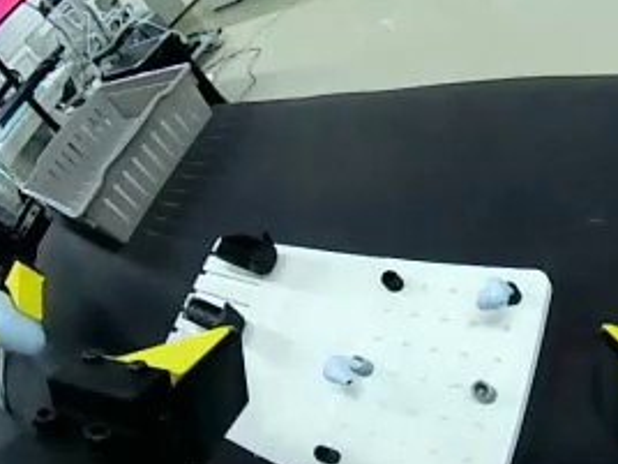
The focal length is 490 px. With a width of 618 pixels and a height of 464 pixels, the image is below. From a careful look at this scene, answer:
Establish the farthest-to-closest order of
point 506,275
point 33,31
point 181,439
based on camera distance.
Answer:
point 33,31 > point 506,275 > point 181,439

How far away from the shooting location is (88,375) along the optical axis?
0.081 metres

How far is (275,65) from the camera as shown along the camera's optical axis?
8.200 ft

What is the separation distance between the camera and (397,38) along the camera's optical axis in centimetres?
202.7

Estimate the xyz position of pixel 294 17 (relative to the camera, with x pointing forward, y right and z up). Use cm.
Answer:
(279.7, -13.7, 129.4)

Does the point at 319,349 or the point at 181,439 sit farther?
the point at 319,349

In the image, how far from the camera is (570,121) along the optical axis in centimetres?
31.4

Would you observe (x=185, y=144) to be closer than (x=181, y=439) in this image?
No

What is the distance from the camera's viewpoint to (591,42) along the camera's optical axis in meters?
1.375

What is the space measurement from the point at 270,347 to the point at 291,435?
0.071 m

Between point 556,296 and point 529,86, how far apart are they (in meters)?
0.193

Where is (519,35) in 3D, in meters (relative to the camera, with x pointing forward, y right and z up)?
(1.597, 0.771, 0.735)

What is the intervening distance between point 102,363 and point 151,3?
4.672 m

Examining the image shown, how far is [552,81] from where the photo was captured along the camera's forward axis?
0.345 m

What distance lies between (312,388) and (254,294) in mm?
104

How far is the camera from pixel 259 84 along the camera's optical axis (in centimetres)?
246.3

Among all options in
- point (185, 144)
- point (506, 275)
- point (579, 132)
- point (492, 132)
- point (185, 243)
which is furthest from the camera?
point (185, 144)

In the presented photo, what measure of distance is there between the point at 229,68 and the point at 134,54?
744 millimetres

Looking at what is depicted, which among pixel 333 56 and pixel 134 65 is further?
pixel 333 56

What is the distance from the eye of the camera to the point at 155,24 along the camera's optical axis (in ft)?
8.881

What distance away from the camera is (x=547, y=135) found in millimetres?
319

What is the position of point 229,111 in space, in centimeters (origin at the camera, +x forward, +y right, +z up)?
(62.4, -10.8, 15.2)

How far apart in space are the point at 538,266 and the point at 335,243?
158 mm
